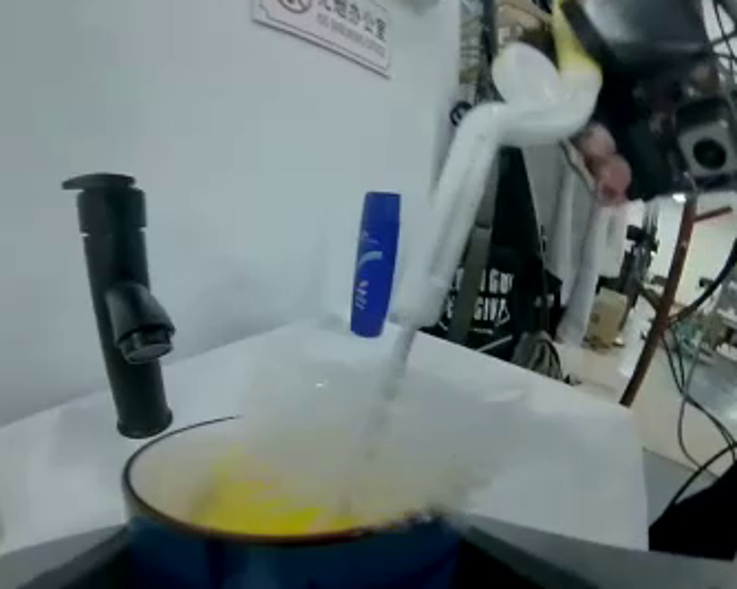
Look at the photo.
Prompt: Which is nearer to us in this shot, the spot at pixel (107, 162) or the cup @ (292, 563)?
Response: the cup @ (292, 563)

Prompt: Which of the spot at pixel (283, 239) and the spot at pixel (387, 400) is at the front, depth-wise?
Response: the spot at pixel (387, 400)

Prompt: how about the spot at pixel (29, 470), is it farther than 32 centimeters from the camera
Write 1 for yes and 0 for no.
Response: 0

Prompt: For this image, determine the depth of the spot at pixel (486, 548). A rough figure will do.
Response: 7 centimeters

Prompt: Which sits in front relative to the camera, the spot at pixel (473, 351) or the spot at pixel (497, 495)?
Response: the spot at pixel (497, 495)

